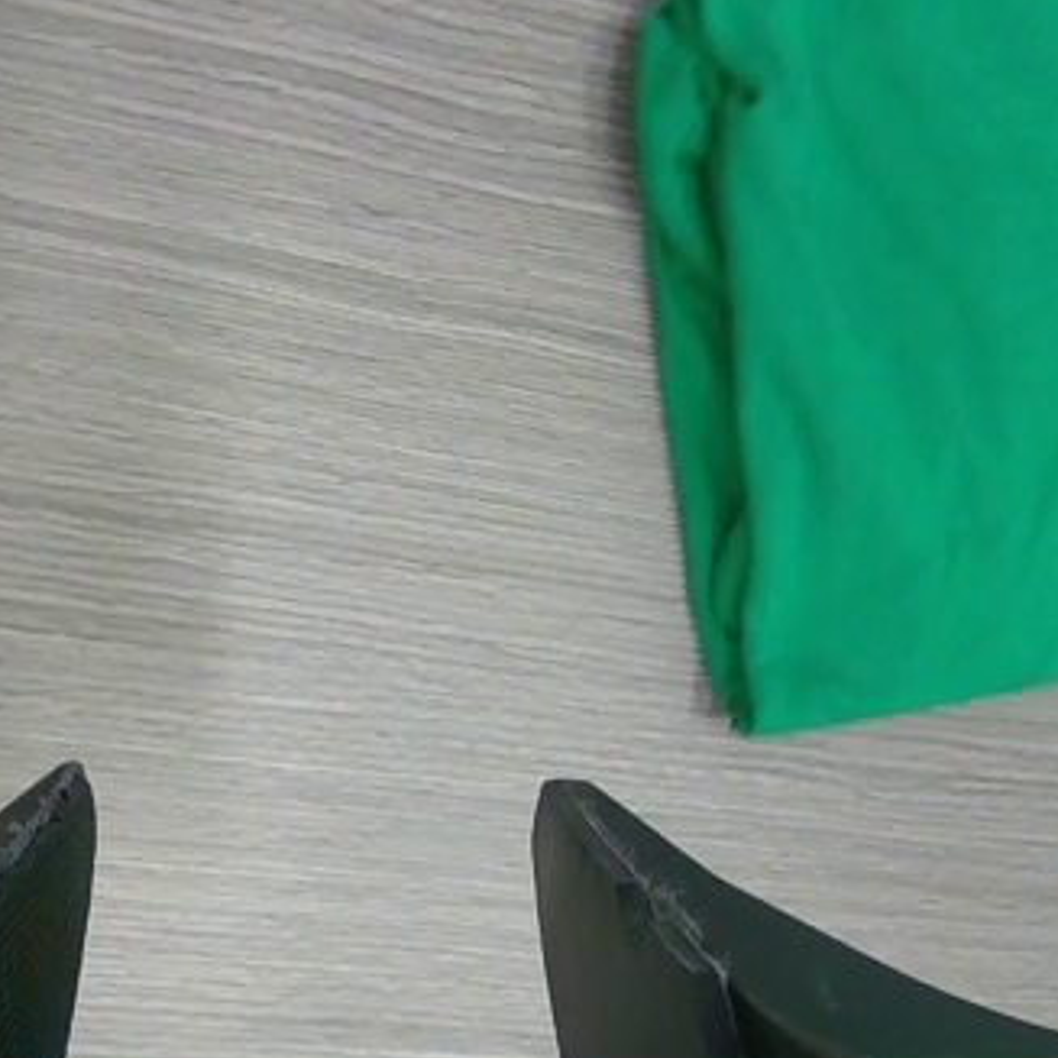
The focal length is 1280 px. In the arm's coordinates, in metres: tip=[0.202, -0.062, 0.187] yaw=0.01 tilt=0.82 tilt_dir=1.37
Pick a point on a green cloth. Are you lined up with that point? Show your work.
Green cloth: pixel (1014, 237)
Going straight down, the gripper lands at: (175, 667)
Offset right in the image ≈ 0.232 m
Offset up in the image ≈ 0.117 m
Image right, in the arm's axes = (cos(yaw), sin(yaw)) = (cos(0.01), sin(0.01)) = (1.000, 0.010)
Image up, in the arm's axes = (-sin(yaw), cos(yaw)) = (-0.010, 1.000)
Move = offset right * image right + offset up * image up = 0.232 * (1.000, 0.010) + 0.117 * (-0.010, 1.000) = (0.231, 0.119) m
Target = tip + move = (0.202, -0.062) + (0.231, 0.119) = (0.433, 0.057) m
Distance to move = sqrt(0.231^2 + 0.119^2) = 0.260 m
Lined up (within 0.02 m)? 0.260 >= 0.02, so no
